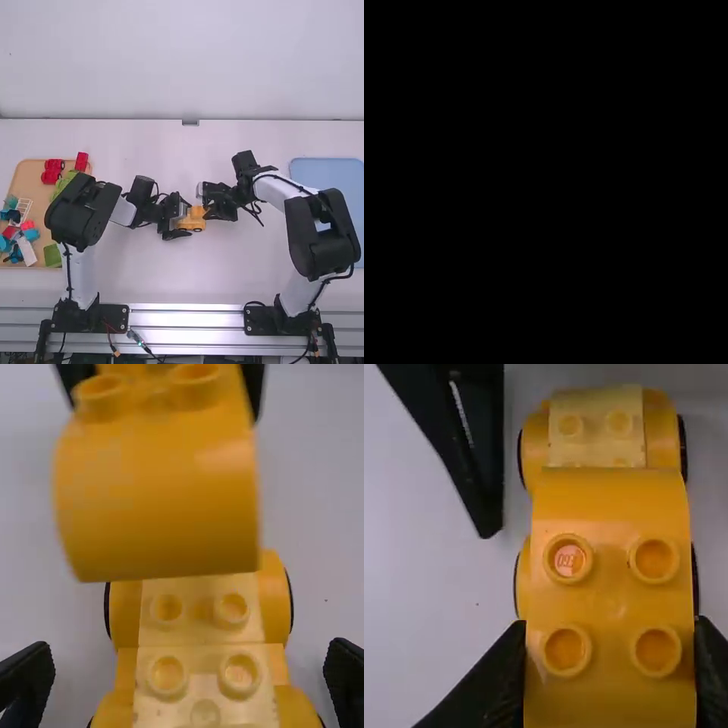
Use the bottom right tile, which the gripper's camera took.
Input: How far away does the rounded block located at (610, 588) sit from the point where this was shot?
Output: 0.082 metres
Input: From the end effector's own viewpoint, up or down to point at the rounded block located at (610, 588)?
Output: up
